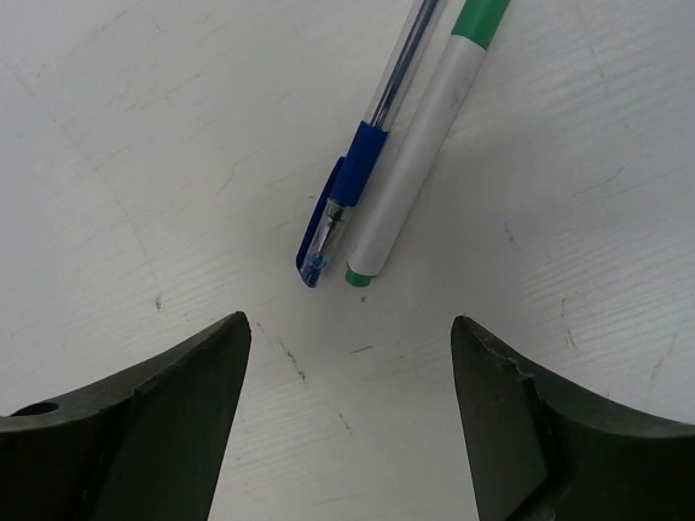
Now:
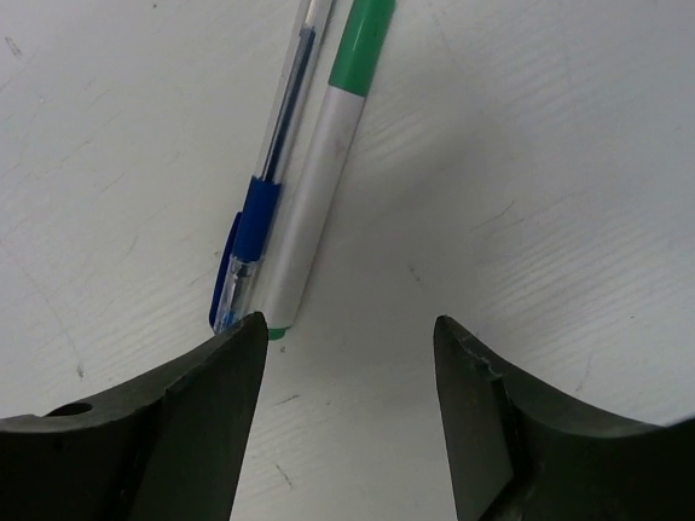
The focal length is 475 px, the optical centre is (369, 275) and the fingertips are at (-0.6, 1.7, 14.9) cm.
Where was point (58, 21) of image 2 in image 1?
out of view
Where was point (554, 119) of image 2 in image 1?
[676, 88]
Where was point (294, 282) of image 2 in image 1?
[388, 231]
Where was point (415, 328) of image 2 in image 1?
[497, 291]
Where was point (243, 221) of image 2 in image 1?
[346, 166]
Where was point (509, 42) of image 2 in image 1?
[642, 5]
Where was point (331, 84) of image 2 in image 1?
[456, 33]
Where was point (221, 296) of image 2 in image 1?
[313, 239]
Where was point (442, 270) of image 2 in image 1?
[538, 232]
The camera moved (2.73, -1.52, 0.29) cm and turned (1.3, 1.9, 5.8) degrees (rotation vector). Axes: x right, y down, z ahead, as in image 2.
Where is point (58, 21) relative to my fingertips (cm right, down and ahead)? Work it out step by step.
Same point in image 1: out of view, so can't triangulate
Depth ~ 16.4 cm
Right of the camera ~ -10.9 cm
Down from the camera ~ -8.9 cm
Offset = (right, down, depth) - fingertips = (-10.9, -8.9, 16.4) - (-0.6, 1.7, 14.9) = (-10.3, -10.6, 1.5) cm
Between the fingers? no
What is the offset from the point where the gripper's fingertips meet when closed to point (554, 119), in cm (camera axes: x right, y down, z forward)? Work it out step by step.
Same point in image 1: (676, 88)
Lens distortion: small
Without the rotation = (676, 88) rotated by (-1.3, -1.9, -5.8) degrees = (632, 76)
Parallax in x = 632 - 554 = 78 px
Pixels from centre = 632 - 369 = 263 px
Depth = (focal length * move right - pixels from centre * move ahead) / parallax = (475 * 2.73 - 263 * 0.29) / 78 = (1296.75 - 76.27) / 78 = 1220.48 / 78 = 15.6 cm
Right of the camera = (x - centre x) * depth / focal length = (554 - 369) * 15.6 / 475 = 6.1 cm
Down from the camera = (y - centre y) * depth / focal length = (119 - 275) * 15.6 / 475 = -5.1 cm
Offset = (right, down, depth) - fingertips = (6.1, -5.1, 15.6) - (-0.6, 1.7, 14.9) = (6.7, -6.8, 0.7) cm
Between the fingers? no
